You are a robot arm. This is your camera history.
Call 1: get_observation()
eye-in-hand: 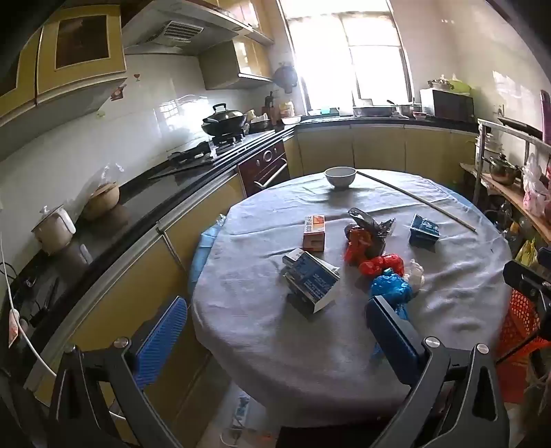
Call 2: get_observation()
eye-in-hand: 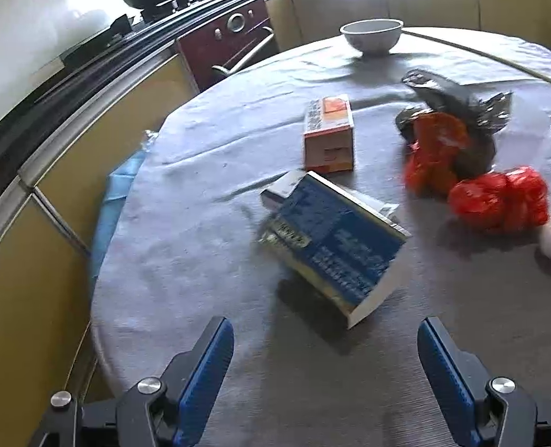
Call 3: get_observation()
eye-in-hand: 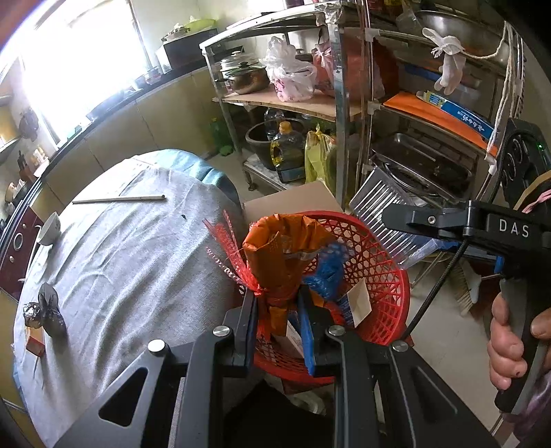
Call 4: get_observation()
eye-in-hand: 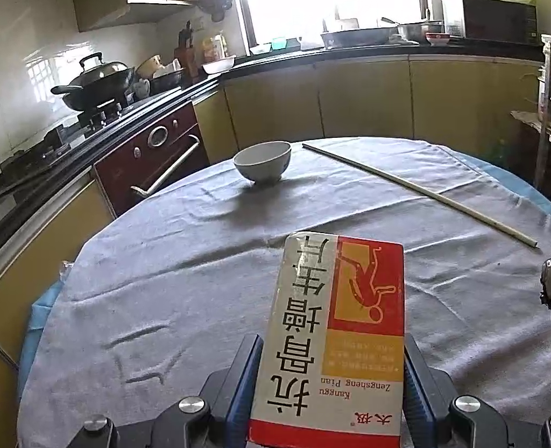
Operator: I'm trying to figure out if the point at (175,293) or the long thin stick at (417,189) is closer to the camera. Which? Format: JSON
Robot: {"estimate": "point at (175,293)"}
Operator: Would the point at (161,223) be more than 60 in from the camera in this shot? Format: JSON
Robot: {"estimate": false}
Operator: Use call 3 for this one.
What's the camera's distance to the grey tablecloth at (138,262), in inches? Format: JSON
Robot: {"estimate_in": 10.1}
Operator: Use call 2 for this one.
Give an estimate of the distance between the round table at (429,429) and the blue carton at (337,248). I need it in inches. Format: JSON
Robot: {"estimate_in": 4.8}
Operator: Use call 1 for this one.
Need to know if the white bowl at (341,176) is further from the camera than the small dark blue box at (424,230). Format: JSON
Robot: {"estimate": true}
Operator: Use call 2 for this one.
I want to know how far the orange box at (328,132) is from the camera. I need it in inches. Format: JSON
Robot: {"estimate_in": 11.3}
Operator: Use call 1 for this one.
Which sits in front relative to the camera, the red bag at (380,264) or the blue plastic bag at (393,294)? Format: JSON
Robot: {"estimate": "blue plastic bag"}
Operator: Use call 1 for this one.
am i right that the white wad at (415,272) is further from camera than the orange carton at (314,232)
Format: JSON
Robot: {"estimate": false}
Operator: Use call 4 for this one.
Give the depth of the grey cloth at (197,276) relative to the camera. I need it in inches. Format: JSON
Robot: {"estimate_in": 17.4}
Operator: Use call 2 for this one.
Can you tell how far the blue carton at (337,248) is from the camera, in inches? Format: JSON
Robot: {"estimate_in": 7.3}
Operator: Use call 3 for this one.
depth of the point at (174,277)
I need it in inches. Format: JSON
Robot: {"estimate_in": 8.8}
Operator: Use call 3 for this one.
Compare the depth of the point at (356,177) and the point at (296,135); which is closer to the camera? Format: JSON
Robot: {"estimate": "point at (356,177)"}
